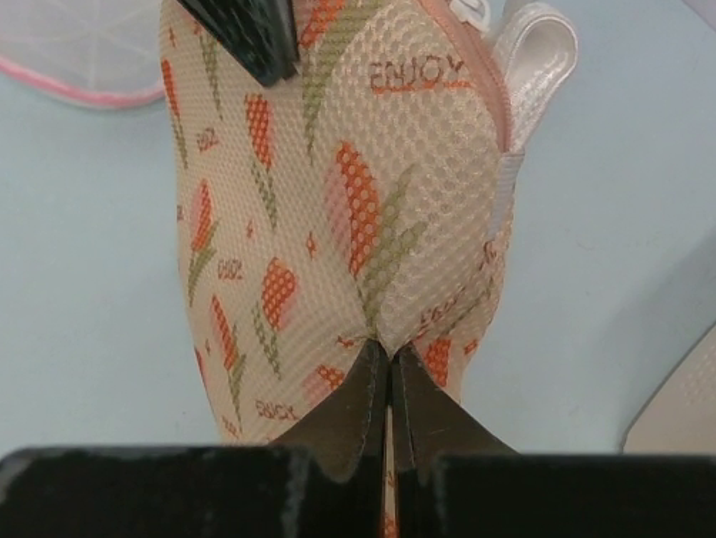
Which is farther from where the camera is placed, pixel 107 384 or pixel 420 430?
pixel 107 384

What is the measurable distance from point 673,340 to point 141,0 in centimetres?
46.9

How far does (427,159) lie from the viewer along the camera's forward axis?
0.118 meters

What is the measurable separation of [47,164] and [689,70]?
0.546 meters

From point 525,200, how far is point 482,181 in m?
0.327

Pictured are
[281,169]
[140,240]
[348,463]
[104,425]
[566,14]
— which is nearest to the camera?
[348,463]

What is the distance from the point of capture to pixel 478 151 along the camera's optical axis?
11.5cm

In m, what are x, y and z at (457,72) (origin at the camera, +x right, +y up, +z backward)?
(0.020, 0.040, -0.114)

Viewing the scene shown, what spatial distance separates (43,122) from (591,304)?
400 millimetres

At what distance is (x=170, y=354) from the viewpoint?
342 mm

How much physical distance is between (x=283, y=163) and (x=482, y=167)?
0.197 ft

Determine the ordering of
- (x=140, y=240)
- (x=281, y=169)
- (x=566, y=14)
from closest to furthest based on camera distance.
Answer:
(x=281, y=169)
(x=140, y=240)
(x=566, y=14)

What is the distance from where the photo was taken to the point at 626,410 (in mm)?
375

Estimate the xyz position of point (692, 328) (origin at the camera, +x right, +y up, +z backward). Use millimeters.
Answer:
(256, -46, -407)

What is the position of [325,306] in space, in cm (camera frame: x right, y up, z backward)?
(-0.8, -1.0, -14.9)

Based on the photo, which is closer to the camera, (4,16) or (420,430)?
(420,430)

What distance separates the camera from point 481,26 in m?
0.122

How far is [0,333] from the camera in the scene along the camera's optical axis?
1.088 ft

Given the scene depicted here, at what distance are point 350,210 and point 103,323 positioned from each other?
10.35 inches

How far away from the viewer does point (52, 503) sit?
0.034 meters

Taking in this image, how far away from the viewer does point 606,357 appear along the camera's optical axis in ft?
1.270

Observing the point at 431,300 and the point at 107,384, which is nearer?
the point at 431,300

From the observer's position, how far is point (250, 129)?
0.164m
